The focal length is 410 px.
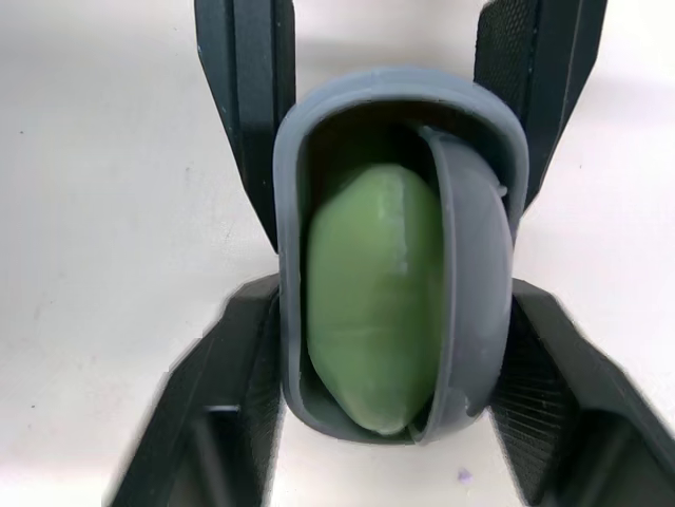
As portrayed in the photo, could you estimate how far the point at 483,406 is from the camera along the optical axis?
68 mm

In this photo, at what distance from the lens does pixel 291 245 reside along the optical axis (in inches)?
2.68

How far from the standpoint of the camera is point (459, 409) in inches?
2.58

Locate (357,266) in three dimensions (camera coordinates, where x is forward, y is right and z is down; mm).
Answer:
(61, 2, 2)

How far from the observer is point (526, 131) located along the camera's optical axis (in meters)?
0.072

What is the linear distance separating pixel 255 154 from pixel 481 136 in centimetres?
3.9

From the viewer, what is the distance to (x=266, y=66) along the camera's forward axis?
6.6 centimetres

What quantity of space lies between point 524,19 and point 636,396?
0.210 ft

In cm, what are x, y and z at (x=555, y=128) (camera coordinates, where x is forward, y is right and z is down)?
(7.1, 3.8, -2.2)

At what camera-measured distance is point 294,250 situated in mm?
68

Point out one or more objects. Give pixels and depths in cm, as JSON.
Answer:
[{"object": "green soap", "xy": [369, 296], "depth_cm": 6.1}]

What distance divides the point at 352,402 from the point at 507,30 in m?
0.071

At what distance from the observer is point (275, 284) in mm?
79

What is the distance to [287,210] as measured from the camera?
67 mm
